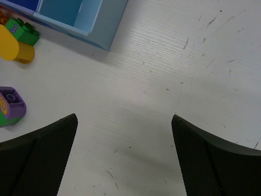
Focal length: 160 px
Horizontally, the purple lego located at x=12, y=106 is offset from the gripper to the left.
The camera is separated from the purple lego located at x=12, y=106 by 25.4cm.
